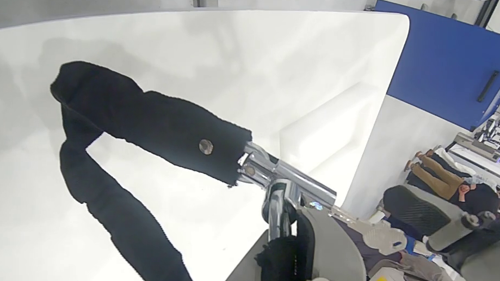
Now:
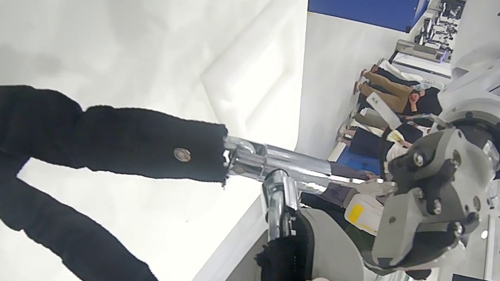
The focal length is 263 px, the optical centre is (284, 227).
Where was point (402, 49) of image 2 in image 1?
[461, 142]
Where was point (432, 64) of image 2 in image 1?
[487, 162]
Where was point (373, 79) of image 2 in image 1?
[426, 162]
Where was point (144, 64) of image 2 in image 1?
[237, 111]
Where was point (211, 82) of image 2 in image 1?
[286, 138]
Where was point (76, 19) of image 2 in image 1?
[199, 64]
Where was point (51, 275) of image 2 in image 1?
[93, 263]
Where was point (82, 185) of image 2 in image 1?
[151, 194]
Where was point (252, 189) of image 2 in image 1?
hidden
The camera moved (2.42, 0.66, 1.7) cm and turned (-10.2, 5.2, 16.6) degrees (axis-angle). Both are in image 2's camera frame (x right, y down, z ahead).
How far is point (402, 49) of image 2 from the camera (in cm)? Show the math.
Same point in image 1: (461, 142)
Lens distortion: small
With the camera's turn undone = (461, 142) rotated by (10.2, -5.2, -16.6) degrees = (404, 46)
Parallax in y = 46 − 49 = -3 px, too small to triangulate
Depth ≈ 465.2 cm
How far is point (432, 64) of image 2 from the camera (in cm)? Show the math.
Same point in image 1: (487, 162)
Lens distortion: small
With the camera's turn undone = (487, 162) rotated by (10.2, -5.2, -16.6) degrees = (432, 61)
Parallax in y = 61 − 64 = -3 px, too small to triangulate
Depth ≈ 450.3 cm
